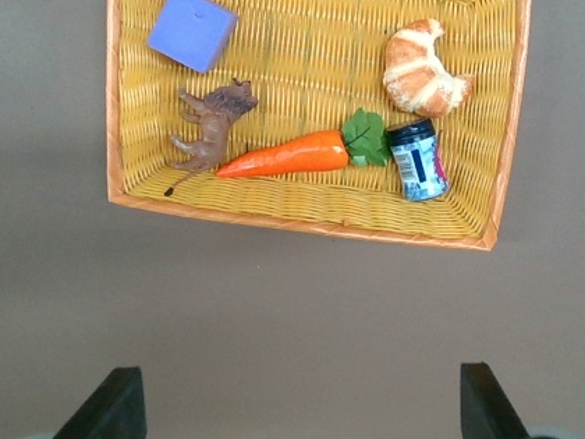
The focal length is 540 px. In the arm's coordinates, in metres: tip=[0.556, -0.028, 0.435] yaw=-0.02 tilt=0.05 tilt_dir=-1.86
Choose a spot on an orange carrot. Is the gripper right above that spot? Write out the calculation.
Orange carrot: pixel (316, 152)
Where the gripper would land: (331, 168)
Offset right in the picture ≈ -0.014 m
Offset up in the picture ≈ 0.018 m
Picture right, in the arm's axes = (cos(yaw), sin(yaw)) = (cos(-0.02), sin(-0.02)) = (1.000, -0.020)
Picture up, in the arm's axes = (-sin(yaw), cos(yaw)) = (0.020, 1.000)
Move = offset right × picture right + offset up × picture up = -0.014 × (1.000, -0.020) + 0.018 × (0.020, 1.000) = (-0.014, 0.018) m
Goal = tip + move = (0.556, -0.028) + (-0.014, 0.018) = (0.542, -0.010) m
Distance to move = √((-0.014)² + 0.018²) = 0.023 m
Lined up (within 0.02 m)? 0.023 ≥ 0.02, so no
